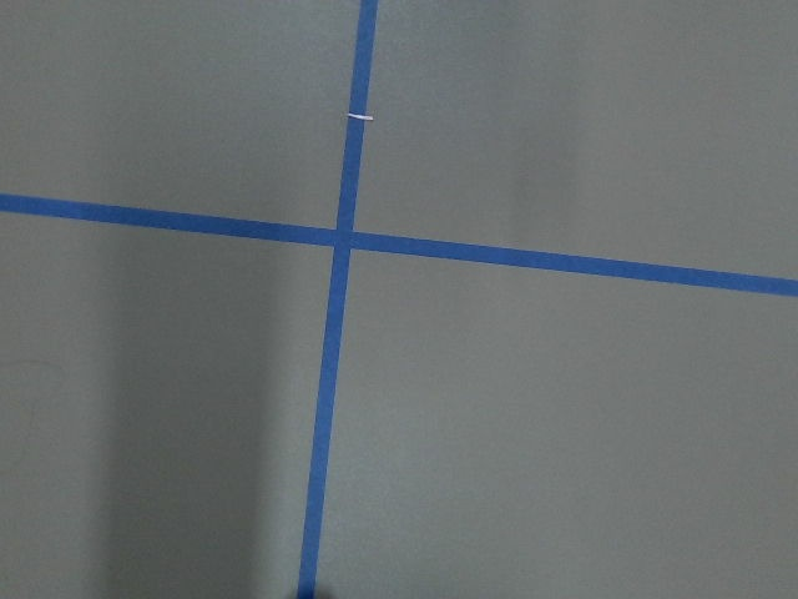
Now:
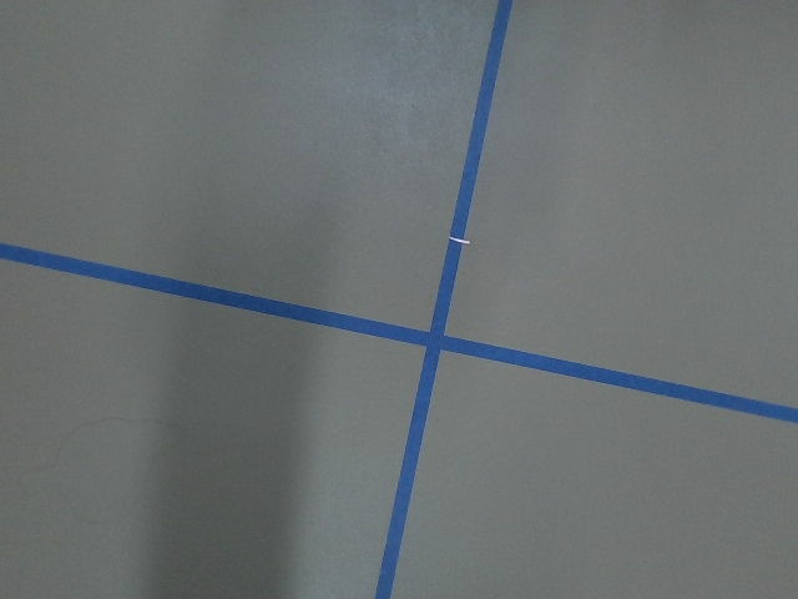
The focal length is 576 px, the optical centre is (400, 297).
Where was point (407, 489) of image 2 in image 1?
[327, 411]
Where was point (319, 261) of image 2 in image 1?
[197, 158]
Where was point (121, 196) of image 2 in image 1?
out of view
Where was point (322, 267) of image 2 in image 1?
[200, 165]
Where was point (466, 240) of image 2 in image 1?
[369, 115]
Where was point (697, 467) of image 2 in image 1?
[660, 355]
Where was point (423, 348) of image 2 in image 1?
[331, 249]
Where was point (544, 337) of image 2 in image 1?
[471, 223]
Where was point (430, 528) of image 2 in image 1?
[359, 451]
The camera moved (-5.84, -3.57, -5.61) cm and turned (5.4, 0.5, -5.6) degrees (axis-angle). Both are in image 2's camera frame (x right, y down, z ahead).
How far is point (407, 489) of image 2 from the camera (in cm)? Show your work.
Same point in image 1: (327, 411)
Lens distortion: small
Without the rotation = (327, 411) rotated by (-5.4, -0.5, 5.6) degrees = (306, 461)
Parallax in x = 306 - 407 = -101 px
Pixels from centre = 306 - 400 = -94 px
Depth = (focal length * move right - pixels from centre * move ahead) / parallax = (576 * (-5.84) - (-94) * (-5.61)) / (-101) = (-3363.84 - 527.34) / (-101) = -3891.18 / (-101) = 38.5 cm
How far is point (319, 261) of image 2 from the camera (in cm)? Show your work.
Same point in image 1: (197, 158)
Lens distortion: small
Without the rotation = (197, 158) rotated by (-5.4, -0.5, 5.6) degrees = (207, 195)
Parallax in x = 207 - 319 = -112 px
Pixels from centre = 207 - 400 = -193 px
Depth = (focal length * move right - pixels from centre * move ahead) / parallax = (576 * (-5.84) - (-193) * (-5.61)) / (-112) = (-3363.84 - 1082.73) / (-112) = -4446.57 / (-112) = 39.7 cm
